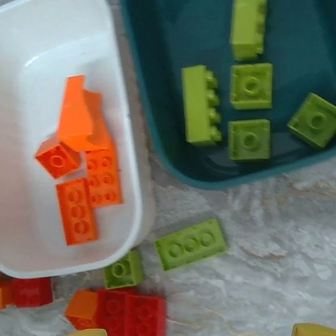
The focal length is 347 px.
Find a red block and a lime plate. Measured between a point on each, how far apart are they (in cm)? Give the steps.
Red block: pixel (134, 321), depth ≈ 31.9 cm
Lime plate: pixel (190, 243), depth ≈ 31.7 cm
Offset in the image plane ≈ 8.9 cm
Depth offset = 31.9 - 31.7 = 0.2 cm
Straight-line distance = sqrt(offset in the image plane^2 + depth offset^2) = sqrt(8.9^2 + 0.2^2) = 8.9 cm
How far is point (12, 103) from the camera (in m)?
0.365
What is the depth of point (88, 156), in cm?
34.1
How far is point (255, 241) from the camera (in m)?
0.309
